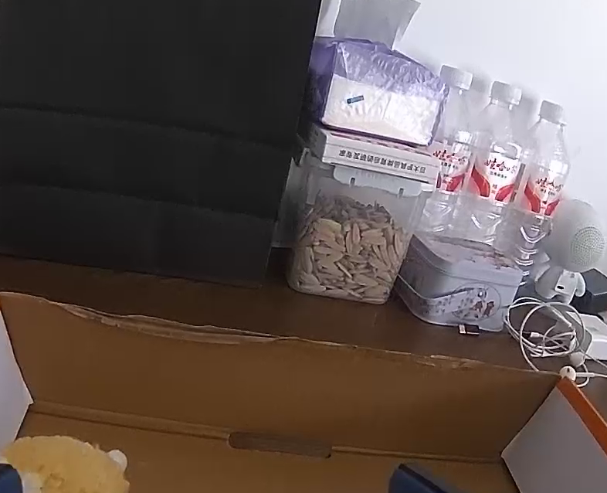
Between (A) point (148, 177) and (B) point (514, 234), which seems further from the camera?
(B) point (514, 234)

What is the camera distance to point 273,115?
1.479 feet

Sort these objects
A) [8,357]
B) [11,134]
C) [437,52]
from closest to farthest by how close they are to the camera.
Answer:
[8,357] → [11,134] → [437,52]

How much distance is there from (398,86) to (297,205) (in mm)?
150

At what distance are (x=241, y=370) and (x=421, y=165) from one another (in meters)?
0.240

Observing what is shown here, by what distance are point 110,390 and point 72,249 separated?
215 mm

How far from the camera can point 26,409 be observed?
0.277 meters

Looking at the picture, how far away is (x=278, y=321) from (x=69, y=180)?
8.15 inches

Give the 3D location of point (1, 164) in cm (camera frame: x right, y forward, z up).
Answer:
(-24.7, 43.1, 7.5)

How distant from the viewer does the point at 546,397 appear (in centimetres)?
32.6

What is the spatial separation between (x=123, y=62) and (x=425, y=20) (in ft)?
1.020

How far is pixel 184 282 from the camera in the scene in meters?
0.484

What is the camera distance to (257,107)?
448mm

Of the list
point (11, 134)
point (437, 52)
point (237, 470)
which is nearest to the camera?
point (237, 470)

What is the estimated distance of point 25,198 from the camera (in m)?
0.443

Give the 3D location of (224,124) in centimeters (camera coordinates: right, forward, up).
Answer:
(-6.1, 45.0, 9.7)

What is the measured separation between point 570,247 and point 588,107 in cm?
17.1

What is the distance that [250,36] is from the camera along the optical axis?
0.429 metres

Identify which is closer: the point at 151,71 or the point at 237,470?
the point at 237,470

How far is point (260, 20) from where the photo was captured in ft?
1.396

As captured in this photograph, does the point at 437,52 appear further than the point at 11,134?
Yes

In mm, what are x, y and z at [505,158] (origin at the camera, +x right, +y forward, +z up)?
(214, 580, 96)

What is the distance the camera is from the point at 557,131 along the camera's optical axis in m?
0.591
